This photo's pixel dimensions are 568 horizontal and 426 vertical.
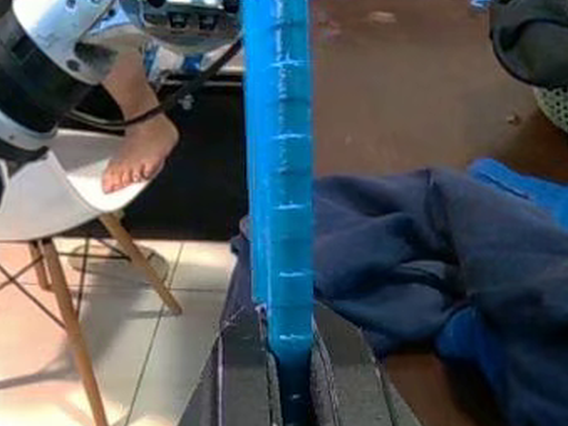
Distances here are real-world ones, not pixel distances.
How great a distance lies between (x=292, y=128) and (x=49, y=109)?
0.962 ft

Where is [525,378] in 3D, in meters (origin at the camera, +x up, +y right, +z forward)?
(-0.083, 0.120, 0.345)

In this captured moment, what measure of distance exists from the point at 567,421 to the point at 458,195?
16.1cm

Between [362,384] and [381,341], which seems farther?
[381,341]

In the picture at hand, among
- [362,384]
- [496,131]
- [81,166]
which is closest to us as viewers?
[362,384]

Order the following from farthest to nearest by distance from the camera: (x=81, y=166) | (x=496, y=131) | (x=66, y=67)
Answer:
(x=81, y=166)
(x=496, y=131)
(x=66, y=67)

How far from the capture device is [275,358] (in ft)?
0.29

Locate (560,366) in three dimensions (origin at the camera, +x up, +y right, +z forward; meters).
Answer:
(-0.074, 0.133, 0.334)

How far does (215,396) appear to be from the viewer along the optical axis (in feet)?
0.26

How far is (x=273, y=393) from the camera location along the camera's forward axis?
81 mm

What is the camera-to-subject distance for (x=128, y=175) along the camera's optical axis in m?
1.06

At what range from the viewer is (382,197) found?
0.47m

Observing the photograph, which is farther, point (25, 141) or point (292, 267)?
point (25, 141)

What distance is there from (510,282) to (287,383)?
11.80 inches

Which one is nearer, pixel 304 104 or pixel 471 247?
pixel 304 104

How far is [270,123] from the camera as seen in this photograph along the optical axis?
0.284 ft

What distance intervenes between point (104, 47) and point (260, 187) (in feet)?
0.89

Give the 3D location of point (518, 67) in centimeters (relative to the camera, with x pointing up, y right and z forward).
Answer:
(12.4, 20.0, 59.8)

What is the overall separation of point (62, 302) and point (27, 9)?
2.909 feet

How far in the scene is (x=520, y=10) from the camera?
2.017 feet

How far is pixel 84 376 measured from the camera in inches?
46.90

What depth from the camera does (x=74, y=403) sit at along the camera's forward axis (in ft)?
4.20

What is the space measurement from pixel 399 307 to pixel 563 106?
31.1cm
